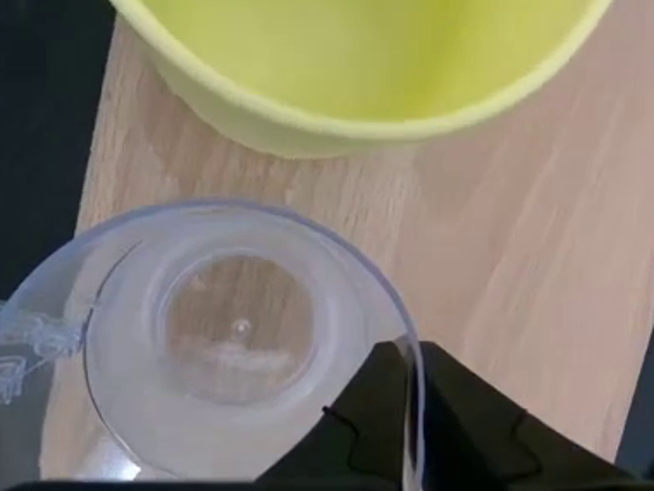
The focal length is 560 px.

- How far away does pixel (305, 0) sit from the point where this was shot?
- 16.1 cm
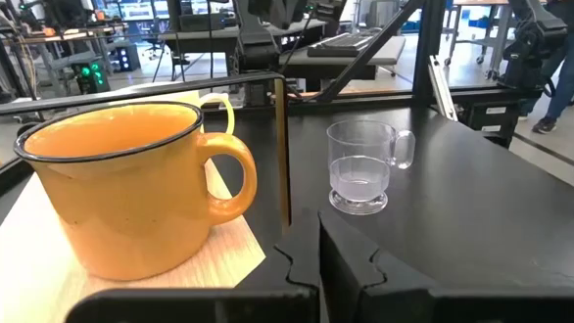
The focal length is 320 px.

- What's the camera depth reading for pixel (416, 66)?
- 67.4 cm
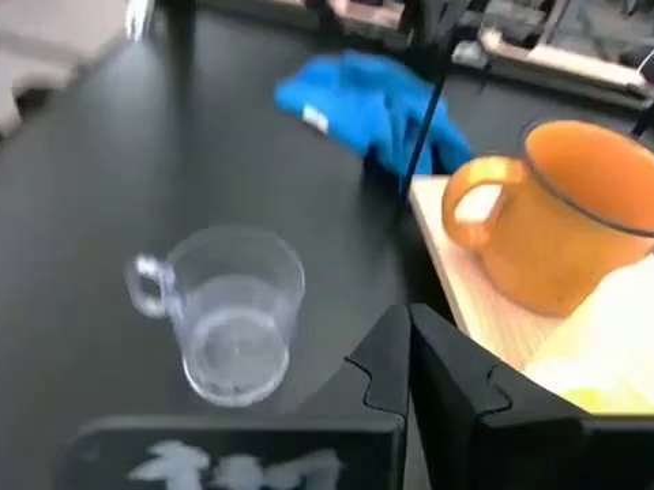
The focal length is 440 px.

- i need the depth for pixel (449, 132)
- 44.5 cm
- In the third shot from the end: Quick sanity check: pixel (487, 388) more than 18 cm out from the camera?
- no
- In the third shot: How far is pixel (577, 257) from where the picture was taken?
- 24.2 cm
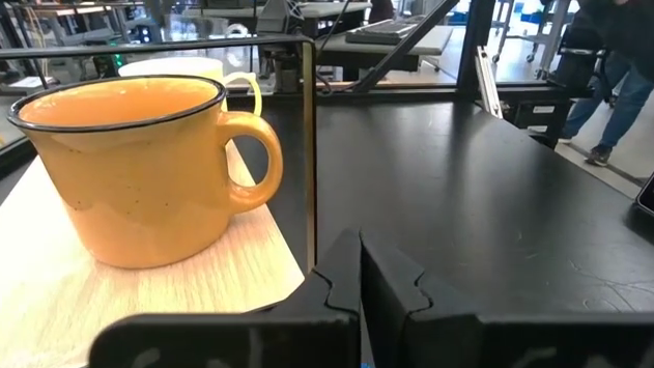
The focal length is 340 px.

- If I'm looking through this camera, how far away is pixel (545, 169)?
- 41.4 cm
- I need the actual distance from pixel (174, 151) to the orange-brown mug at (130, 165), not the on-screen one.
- 2.3 cm
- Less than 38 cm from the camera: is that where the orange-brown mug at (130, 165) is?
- yes
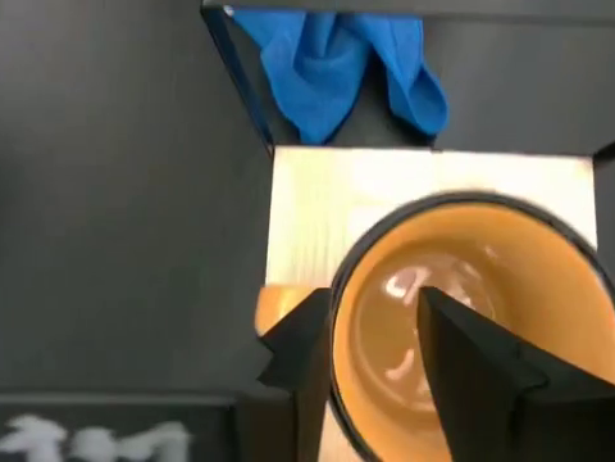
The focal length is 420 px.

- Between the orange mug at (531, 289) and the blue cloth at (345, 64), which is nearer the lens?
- the orange mug
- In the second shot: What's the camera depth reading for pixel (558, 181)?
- 37.9 cm
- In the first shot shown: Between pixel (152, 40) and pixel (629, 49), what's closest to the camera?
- pixel (152, 40)
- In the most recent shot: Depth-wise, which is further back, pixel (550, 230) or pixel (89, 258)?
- pixel (89, 258)
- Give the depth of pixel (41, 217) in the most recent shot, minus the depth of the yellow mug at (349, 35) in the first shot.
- 13.9 cm
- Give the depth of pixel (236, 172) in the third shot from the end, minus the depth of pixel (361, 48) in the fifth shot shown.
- 11.4 cm
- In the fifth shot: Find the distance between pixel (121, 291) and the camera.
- 29.2 cm
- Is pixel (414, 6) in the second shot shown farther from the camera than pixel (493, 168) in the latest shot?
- yes
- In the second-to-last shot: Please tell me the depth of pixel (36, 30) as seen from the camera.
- 319.2 cm
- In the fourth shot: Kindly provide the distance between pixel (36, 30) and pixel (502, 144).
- 429.8 cm
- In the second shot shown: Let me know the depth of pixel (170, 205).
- 20.3 cm
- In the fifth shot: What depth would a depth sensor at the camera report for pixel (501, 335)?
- 7.3 cm
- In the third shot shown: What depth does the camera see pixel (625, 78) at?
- 66.0 cm
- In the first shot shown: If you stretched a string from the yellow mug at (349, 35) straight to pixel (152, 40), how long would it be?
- 10.3 cm
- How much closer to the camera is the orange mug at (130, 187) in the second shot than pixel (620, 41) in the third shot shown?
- 254.9 cm
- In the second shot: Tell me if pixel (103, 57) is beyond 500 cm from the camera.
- no
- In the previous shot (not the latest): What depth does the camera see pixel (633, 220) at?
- 32.2 cm
